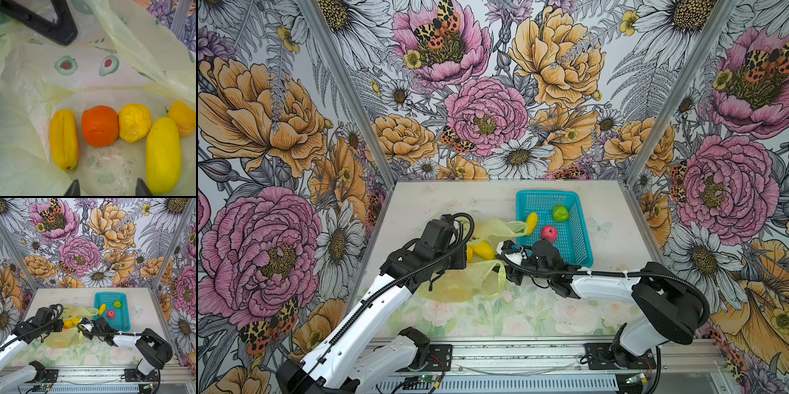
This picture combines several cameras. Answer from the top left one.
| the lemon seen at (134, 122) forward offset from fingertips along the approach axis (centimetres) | 13.8 |
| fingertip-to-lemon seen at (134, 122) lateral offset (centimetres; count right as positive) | 5.0 |
